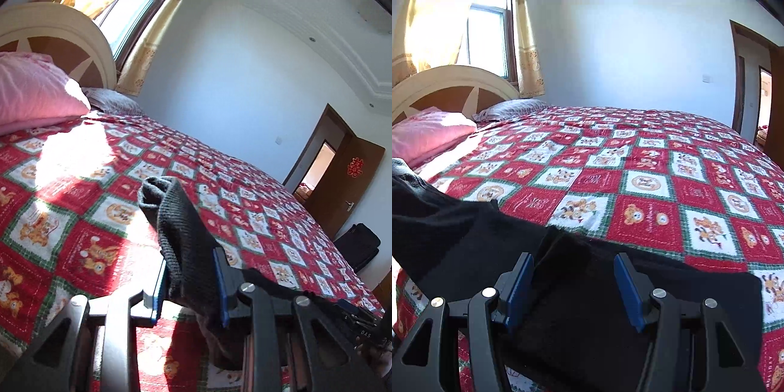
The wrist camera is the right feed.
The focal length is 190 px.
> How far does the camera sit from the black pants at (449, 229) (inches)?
8 inches
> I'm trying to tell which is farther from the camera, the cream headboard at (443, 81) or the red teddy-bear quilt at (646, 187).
the cream headboard
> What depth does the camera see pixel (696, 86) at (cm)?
169 centimetres
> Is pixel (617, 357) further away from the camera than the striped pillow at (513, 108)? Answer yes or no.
no
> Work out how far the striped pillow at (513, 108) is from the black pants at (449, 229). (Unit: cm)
129 centimetres
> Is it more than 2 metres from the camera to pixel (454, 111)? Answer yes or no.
no
